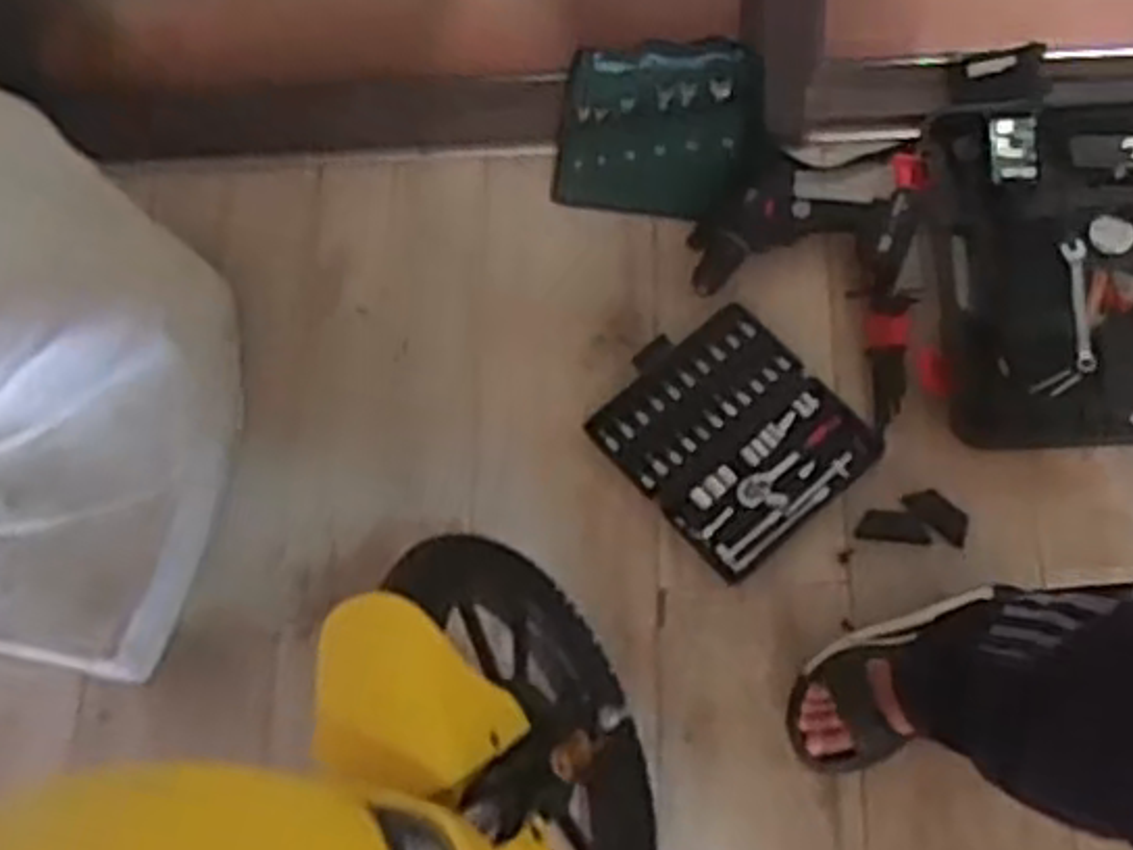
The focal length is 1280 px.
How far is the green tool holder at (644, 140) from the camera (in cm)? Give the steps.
Endpoints: (557, 133), (763, 133)
Real size ≈ 24.5 cm
Size in the image = 763 − 557 = 206 px
Depth = focal length × real size / size in the image = 1280 × 24.5 / 206 = 152.2 cm
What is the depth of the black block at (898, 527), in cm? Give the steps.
Endpoints: (852, 531), (933, 539)
Real size ≈ 8.7 cm
Size in the image = √((933 − 852)² + (539 − 531)²) = 81 px
Depth = focal length × real size / size in the image = 1280 × 8.7 / 81 = 137.5 cm
